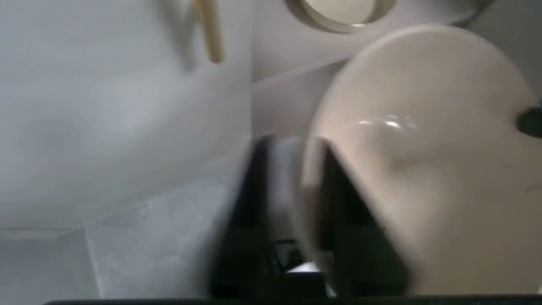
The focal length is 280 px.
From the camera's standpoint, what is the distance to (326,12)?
15.38 inches

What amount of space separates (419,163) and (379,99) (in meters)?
0.047

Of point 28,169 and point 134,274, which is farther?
point 134,274

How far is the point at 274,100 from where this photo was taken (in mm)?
642

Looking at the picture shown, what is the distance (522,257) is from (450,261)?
0.030 m

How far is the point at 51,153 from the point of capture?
24.2 centimetres

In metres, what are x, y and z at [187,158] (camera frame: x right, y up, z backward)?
(-0.122, -0.004, -0.414)

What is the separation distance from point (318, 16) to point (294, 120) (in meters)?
0.279

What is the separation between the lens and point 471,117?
14.6cm

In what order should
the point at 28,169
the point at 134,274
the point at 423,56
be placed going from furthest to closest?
1. the point at 134,274
2. the point at 28,169
3. the point at 423,56

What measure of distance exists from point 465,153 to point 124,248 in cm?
68.1

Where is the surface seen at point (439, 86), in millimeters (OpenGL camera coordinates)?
(88, 35, -142)

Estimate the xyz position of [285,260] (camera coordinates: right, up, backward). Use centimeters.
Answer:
(2.9, -18.6, -48.8)

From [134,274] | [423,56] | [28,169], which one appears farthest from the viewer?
[134,274]

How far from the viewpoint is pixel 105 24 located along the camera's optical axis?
155mm

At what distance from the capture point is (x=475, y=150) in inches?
5.96

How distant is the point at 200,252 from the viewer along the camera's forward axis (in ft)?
2.121

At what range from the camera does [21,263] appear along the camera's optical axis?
17.55 inches

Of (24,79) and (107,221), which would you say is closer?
(24,79)

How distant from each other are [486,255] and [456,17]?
1.356 feet

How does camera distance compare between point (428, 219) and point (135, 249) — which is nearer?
point (428, 219)

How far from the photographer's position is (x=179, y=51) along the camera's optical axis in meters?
0.204
